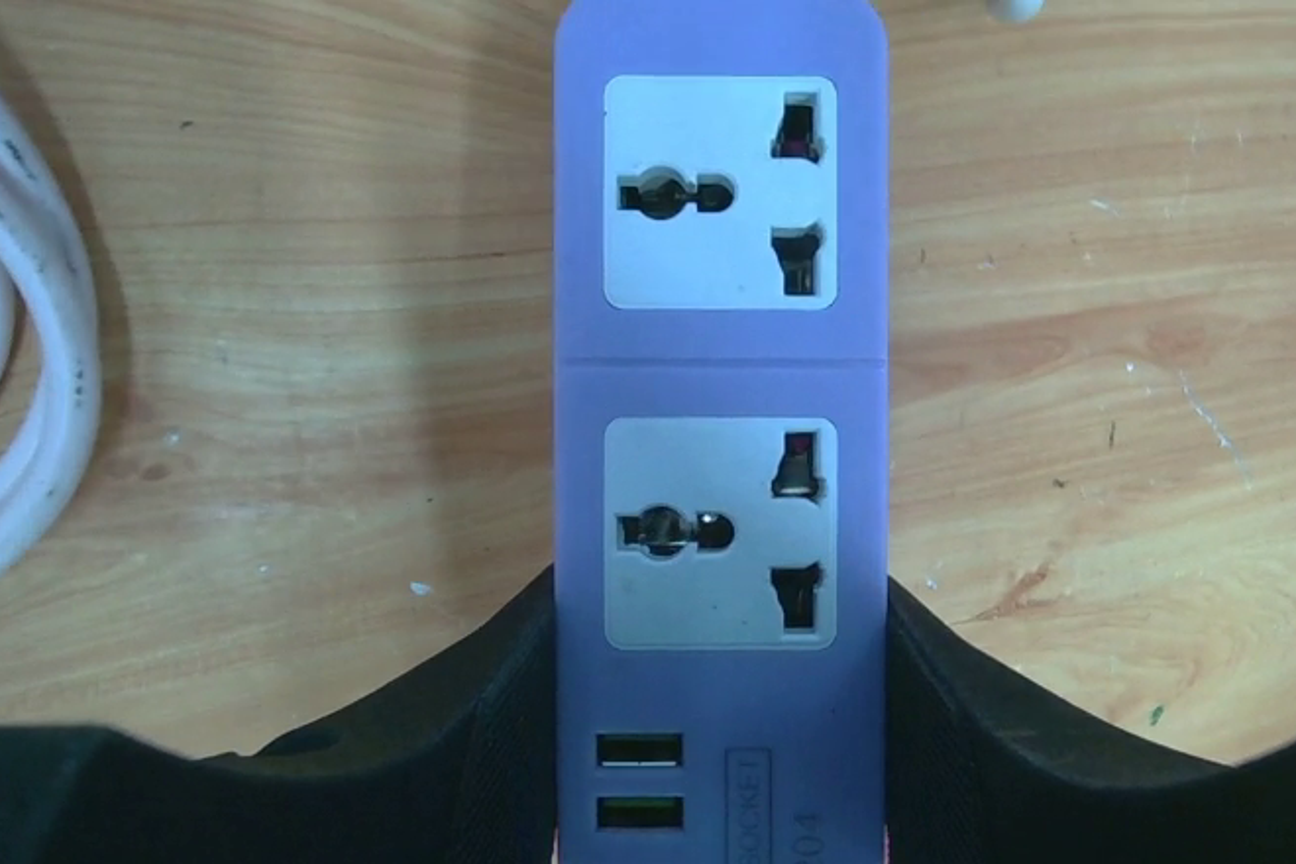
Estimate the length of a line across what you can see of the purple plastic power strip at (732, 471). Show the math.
Physical span ≈ 4.6 cm
Opposite edges: (556, 471), (886, 471)
Span in pixels = 886 - 556 = 330 px
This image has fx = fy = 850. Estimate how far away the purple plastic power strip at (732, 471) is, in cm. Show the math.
Distance from the camera = focal length * physical span / span in pixels = 850 * 4.6 / 330 = 11.8 cm
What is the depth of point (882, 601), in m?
0.120
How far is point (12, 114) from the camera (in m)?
0.127
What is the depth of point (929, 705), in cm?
10.3
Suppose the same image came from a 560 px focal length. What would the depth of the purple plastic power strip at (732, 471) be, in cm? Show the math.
Distance from the camera = focal length * physical span / span in pixels = 560 * 4.6 / 330 = 7.8 cm
